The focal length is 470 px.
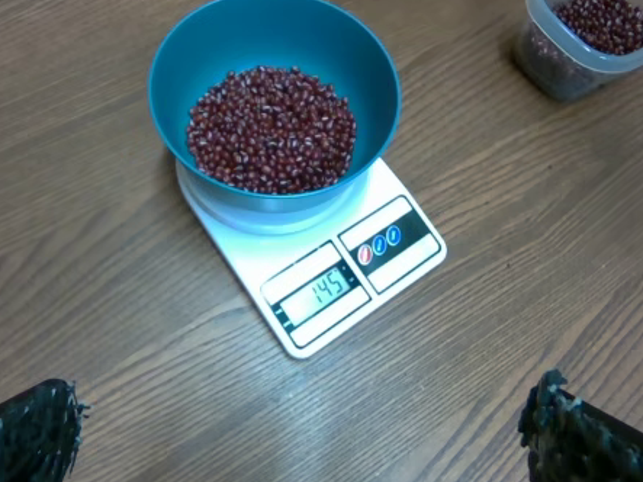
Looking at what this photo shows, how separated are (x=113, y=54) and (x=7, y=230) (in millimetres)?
185

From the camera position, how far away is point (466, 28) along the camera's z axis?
490mm

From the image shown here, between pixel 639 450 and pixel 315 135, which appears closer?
pixel 639 450

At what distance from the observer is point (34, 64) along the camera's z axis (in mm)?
413

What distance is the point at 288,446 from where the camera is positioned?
1.067 feet

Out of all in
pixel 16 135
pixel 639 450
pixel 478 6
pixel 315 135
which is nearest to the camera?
pixel 639 450

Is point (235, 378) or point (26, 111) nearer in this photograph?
point (235, 378)

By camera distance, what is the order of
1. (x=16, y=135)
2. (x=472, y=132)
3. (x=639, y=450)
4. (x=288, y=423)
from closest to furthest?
(x=639, y=450) < (x=288, y=423) < (x=16, y=135) < (x=472, y=132)

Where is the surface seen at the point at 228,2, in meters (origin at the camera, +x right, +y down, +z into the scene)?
(-0.066, -0.170, 0.332)

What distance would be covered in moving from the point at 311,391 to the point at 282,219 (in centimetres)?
12.5

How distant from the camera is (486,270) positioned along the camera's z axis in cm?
39.3

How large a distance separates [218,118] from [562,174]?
1.024ft

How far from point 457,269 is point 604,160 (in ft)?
0.635

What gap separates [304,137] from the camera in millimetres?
352

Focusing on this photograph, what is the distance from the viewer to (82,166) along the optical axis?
38.2 cm

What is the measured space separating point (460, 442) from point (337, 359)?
106 millimetres

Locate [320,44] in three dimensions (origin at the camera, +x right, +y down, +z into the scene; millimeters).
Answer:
(-1, -152, 363)

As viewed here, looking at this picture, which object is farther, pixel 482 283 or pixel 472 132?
pixel 472 132

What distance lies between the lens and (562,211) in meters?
0.424

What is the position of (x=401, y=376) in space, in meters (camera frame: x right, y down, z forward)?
(0.059, 0.101, 0.353)

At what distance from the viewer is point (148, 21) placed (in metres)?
0.445

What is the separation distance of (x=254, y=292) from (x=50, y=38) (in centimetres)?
31.3

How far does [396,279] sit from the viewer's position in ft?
1.194
